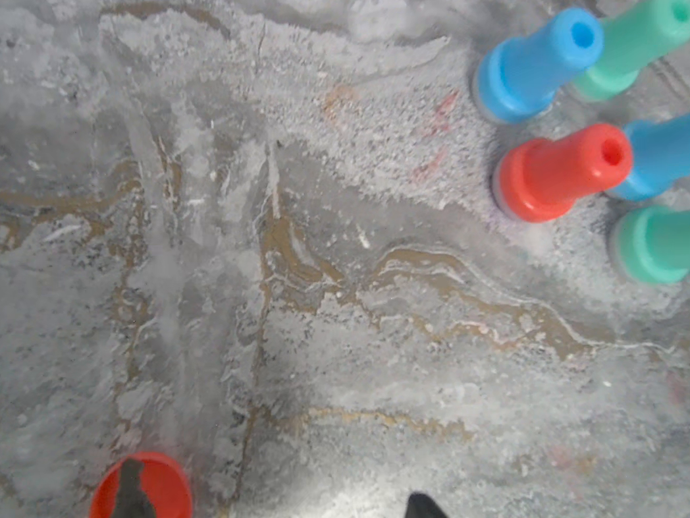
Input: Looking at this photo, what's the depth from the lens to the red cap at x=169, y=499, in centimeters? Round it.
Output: Seen from the camera, the red cap at x=169, y=499 lies at a depth of 11 cm.
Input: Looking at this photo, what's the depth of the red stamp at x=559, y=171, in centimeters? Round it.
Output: Seen from the camera, the red stamp at x=559, y=171 lies at a depth of 15 cm.
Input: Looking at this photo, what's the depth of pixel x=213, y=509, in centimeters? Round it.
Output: Seen from the camera, pixel x=213, y=509 lies at a depth of 12 cm.
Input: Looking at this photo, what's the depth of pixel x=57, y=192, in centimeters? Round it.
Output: Seen from the camera, pixel x=57, y=192 lies at a depth of 12 cm.
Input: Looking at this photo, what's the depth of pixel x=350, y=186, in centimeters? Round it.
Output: Seen from the camera, pixel x=350, y=186 lies at a depth of 15 cm.
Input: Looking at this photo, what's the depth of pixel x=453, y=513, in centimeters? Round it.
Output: Seen from the camera, pixel x=453, y=513 lies at a depth of 15 cm.
